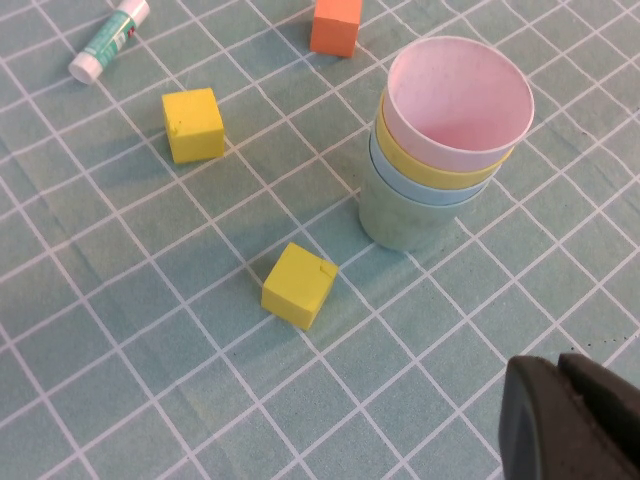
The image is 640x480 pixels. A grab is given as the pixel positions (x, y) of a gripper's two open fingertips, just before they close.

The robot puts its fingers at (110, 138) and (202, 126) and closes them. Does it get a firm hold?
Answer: No

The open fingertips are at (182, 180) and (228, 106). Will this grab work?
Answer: Yes

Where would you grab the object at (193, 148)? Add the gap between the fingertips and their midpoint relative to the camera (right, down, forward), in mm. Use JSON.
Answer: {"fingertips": [[153, 143], [234, 129]], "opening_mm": 58, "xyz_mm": [-92, -79, 437]}

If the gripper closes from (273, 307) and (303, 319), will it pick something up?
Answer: No

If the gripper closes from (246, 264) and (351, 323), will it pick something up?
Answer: Yes

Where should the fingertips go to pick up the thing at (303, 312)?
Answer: [[258, 273], [338, 314]]

